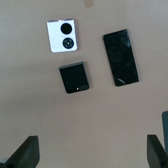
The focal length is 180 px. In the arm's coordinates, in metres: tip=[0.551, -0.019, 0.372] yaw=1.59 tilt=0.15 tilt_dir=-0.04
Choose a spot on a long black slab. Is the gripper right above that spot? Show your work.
Long black slab: at (120, 56)
Spot straight below the gripper: (102, 60)
Offset right in the image ≈ 0.052 m
Offset up in the image ≈ 0.009 m
Image right, in the arm's axes = (cos(yaw), sin(yaw)) = (cos(1.59), sin(1.59)) = (-0.019, 1.000)
Image up, in the arm's axes = (-sin(yaw), cos(yaw)) = (-1.000, -0.019)
Move = offset right × image right + offset up × image up = 0.052 × (-0.019, 1.000) + 0.009 × (-1.000, -0.019) = (-0.010, 0.052) m
New position = tip + move = (0.551, -0.019) + (-0.010, 0.052) = (0.541, 0.033) m
Length of the move = √((-0.010)² + 0.052²) = 0.053 m
Lined up (within 0.02 m)? 0.053 ≥ 0.02, so no
